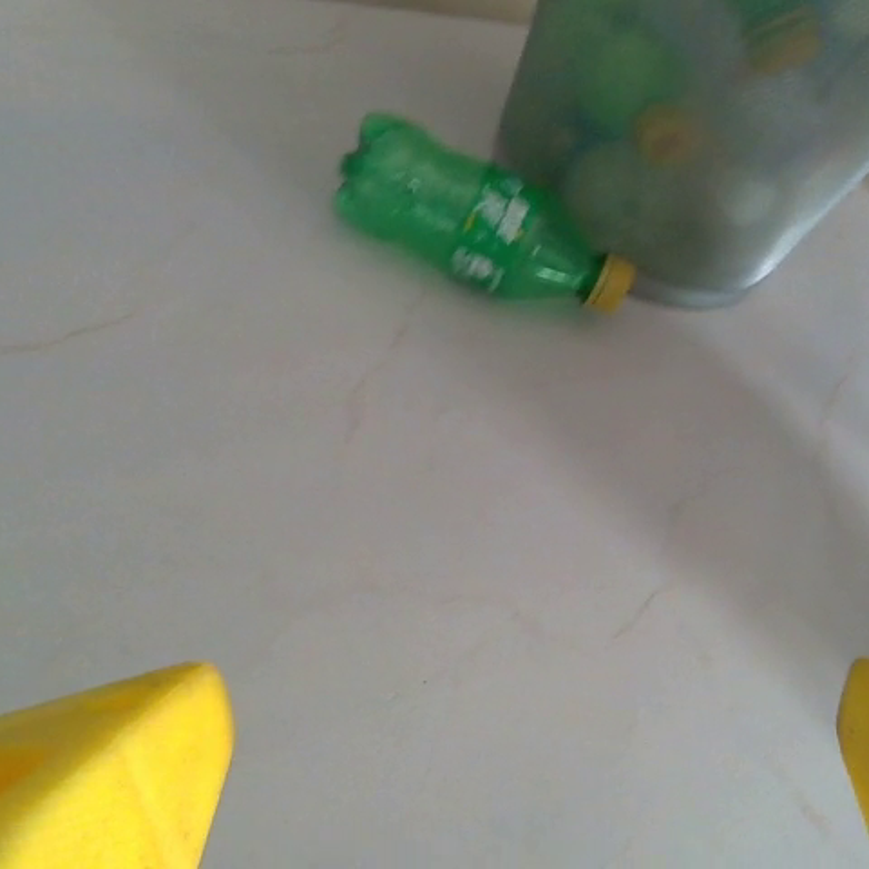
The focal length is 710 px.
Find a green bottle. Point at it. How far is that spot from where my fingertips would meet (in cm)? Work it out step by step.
Where the fingertips would meet: pixel (534, 698), depth ≈ 9.4 cm
Green bottle: pixel (498, 234), depth ≈ 35.8 cm
Ahead = object depth - fingertip depth = 35.8 - 9.4 = 26.4 cm
Right of the fingertips ≈ -1.3 cm
Down from the fingertips ≈ -13.5 cm
Distance = √(ahead² + right² + down²) = √(26.4² + (-1.3)² + (-13.5)²) = 29.7 cm
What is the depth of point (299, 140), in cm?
41.1
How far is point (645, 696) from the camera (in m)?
0.296
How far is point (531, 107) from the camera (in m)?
0.414
